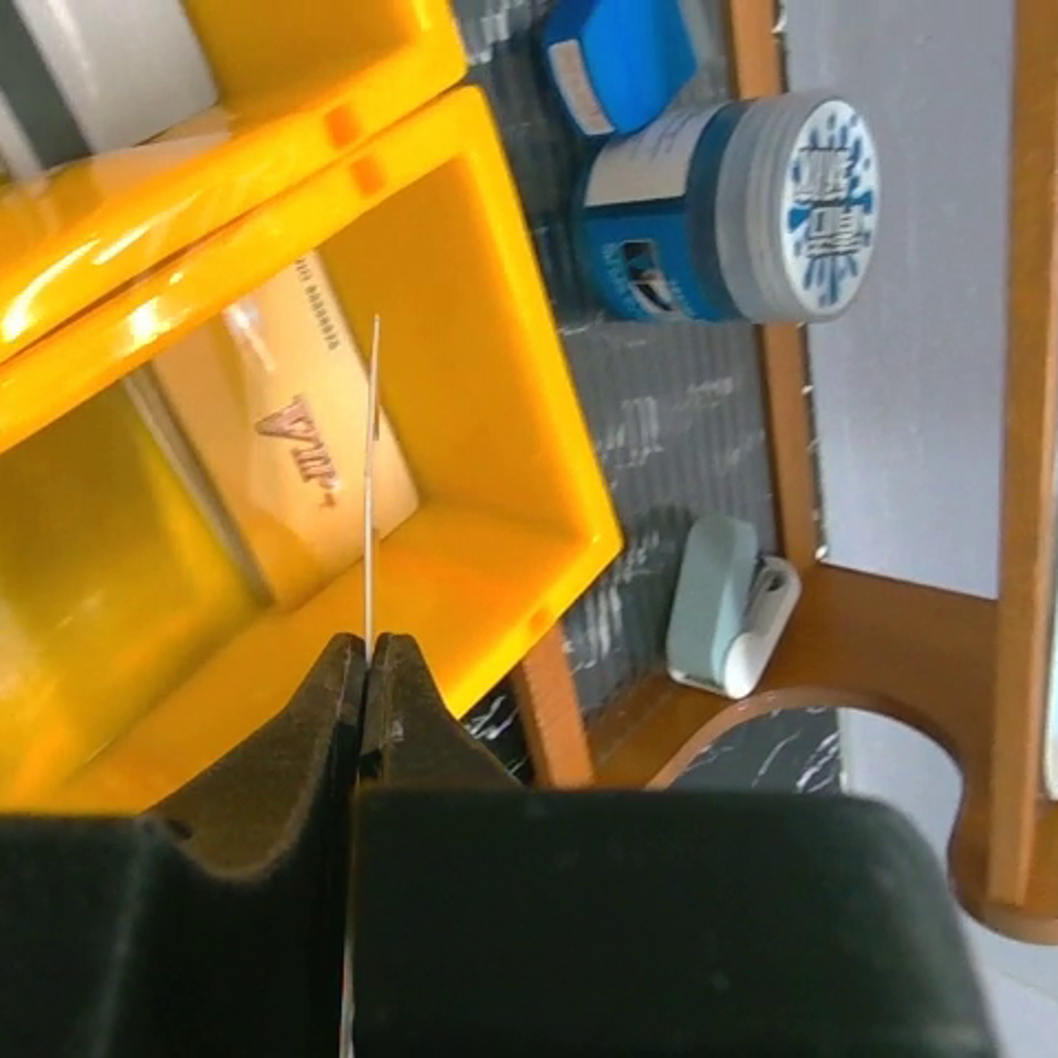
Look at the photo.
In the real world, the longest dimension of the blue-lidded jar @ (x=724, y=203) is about 9 cm.
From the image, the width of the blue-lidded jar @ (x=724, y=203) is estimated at 6 cm.
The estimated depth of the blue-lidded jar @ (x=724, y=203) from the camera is 26 cm.
